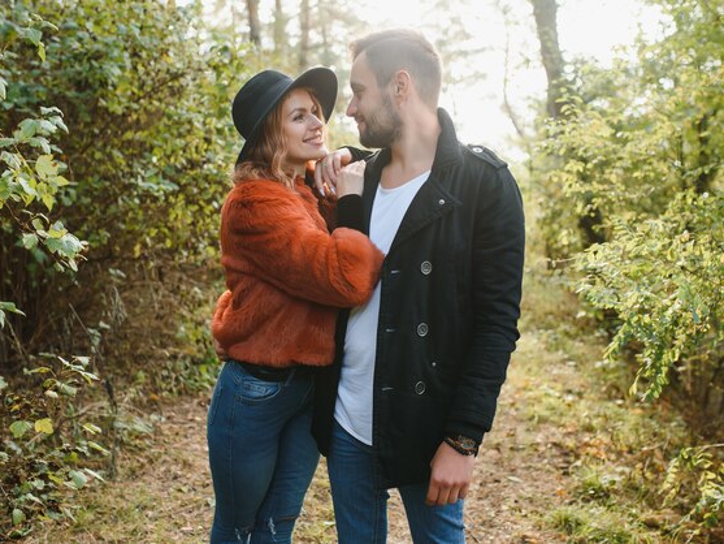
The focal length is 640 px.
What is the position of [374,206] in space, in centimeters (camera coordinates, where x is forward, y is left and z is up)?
(209, -4, 21)

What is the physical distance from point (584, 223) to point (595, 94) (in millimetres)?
1985

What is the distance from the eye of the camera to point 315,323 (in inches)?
83.5

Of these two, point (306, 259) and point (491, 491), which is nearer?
point (306, 259)

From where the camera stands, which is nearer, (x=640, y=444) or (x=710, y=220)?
(x=710, y=220)

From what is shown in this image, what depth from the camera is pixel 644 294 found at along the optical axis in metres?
3.37

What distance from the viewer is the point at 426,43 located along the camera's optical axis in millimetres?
2053

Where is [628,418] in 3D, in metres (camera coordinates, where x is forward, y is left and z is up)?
(5.91, -2.43, -1.33)

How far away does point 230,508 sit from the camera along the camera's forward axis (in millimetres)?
2245

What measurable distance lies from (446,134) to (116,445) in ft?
10.8

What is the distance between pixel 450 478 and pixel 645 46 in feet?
15.0

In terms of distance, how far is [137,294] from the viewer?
17.9 ft

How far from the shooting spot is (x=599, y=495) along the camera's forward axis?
4.54 meters

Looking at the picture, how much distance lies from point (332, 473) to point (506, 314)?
0.76m

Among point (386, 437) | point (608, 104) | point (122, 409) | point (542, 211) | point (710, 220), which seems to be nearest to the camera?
point (386, 437)

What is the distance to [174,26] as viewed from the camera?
477 cm

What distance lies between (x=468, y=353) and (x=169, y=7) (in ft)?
13.3

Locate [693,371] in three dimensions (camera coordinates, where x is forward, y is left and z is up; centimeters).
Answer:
(589, -301, -90)

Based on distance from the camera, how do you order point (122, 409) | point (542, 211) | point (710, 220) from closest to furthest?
point (710, 220) < point (122, 409) < point (542, 211)

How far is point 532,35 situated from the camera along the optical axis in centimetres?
1023

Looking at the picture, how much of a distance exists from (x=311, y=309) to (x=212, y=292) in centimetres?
449

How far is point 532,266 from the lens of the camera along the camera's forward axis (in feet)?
31.1

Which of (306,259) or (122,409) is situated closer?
(306,259)
